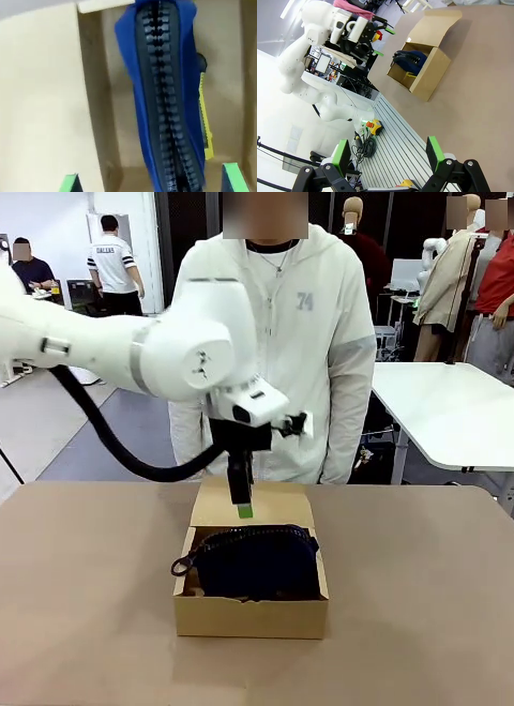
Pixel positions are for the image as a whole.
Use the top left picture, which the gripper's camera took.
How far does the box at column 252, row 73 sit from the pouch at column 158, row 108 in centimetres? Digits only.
14.2
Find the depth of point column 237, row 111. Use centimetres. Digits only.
32.0
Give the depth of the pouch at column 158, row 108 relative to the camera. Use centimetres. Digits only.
19.8
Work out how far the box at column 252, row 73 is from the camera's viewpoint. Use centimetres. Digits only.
26.8
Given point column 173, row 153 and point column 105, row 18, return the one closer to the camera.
point column 173, row 153
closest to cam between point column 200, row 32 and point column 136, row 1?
point column 136, row 1
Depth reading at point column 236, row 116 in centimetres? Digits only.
32.2
